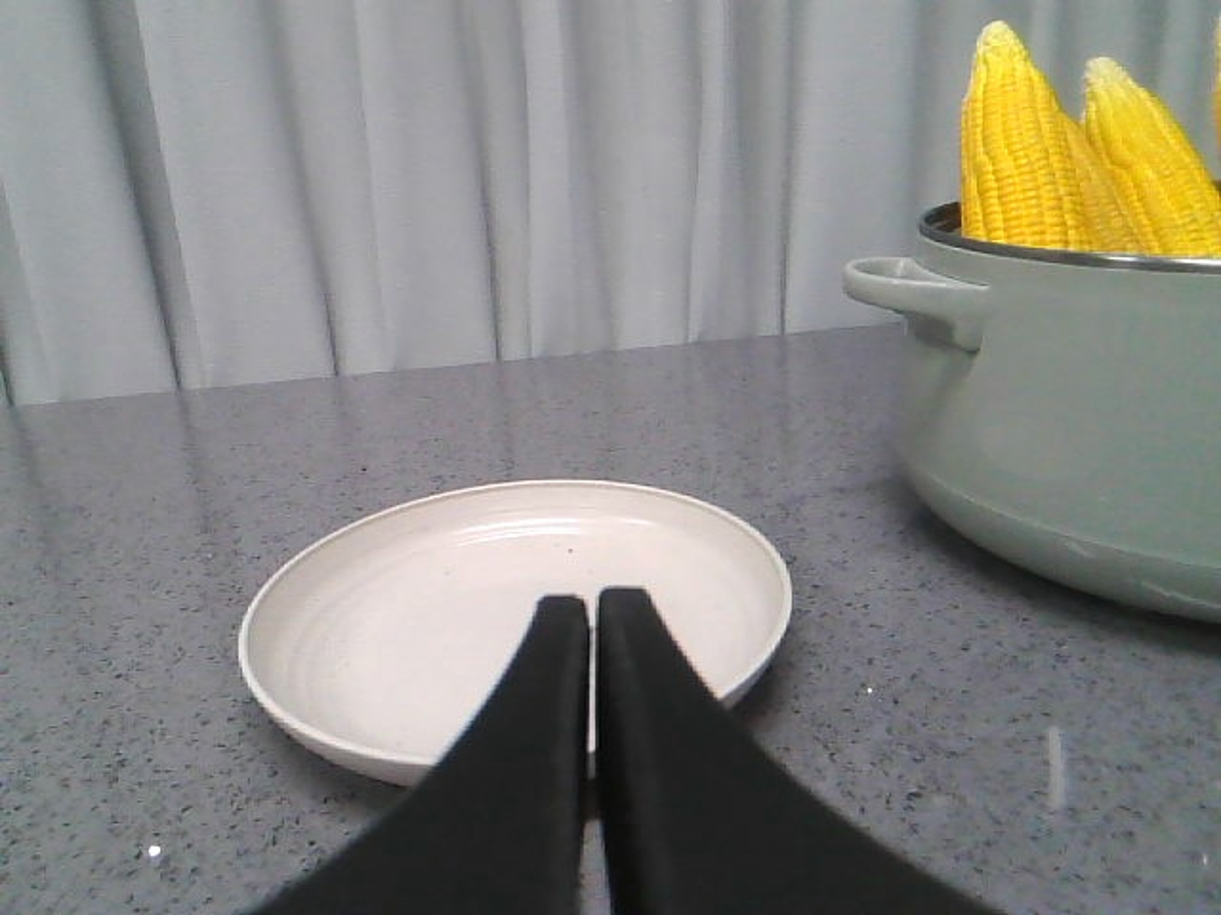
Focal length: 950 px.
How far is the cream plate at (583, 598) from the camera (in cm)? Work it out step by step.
Physical size ≈ 19.1 cm
Opposite edges: (247, 683), (774, 550)
Size in the image = √((774 − 247)² + (683 − 550)²) = 544 px
Depth = focal length × physical size ÷ size in the image = 950 × 19.1 ÷ 544 = 33.4 cm
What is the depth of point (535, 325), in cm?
76.4
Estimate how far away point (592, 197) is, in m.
0.743
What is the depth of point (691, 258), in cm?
76.6
